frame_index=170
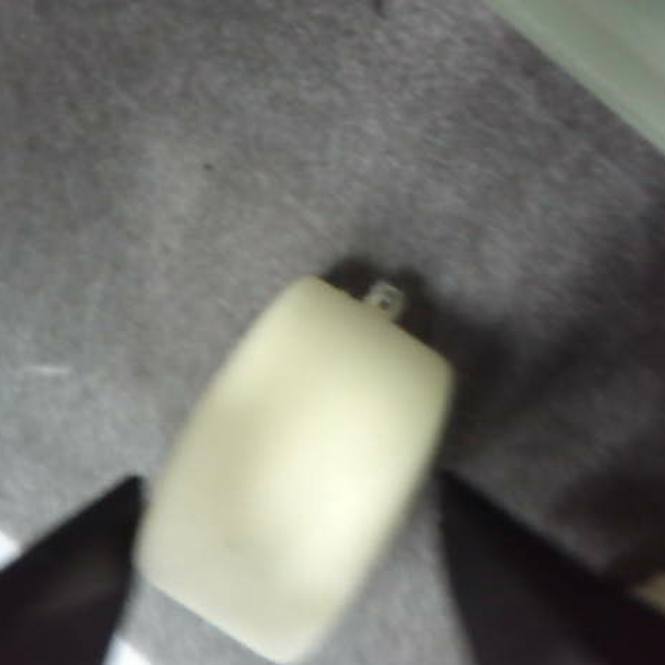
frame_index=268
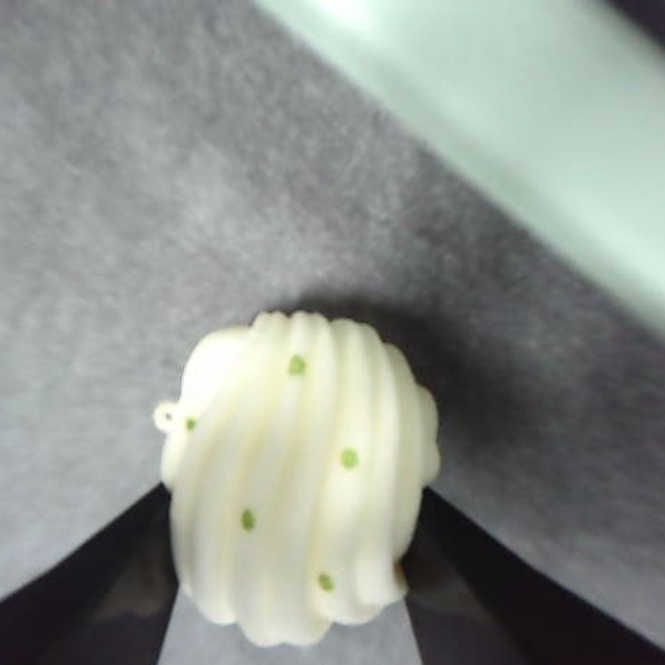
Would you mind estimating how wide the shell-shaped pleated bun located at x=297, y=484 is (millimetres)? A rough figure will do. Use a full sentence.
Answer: The estimated width of the shell-shaped pleated bun located at x=297, y=484 is 43mm.
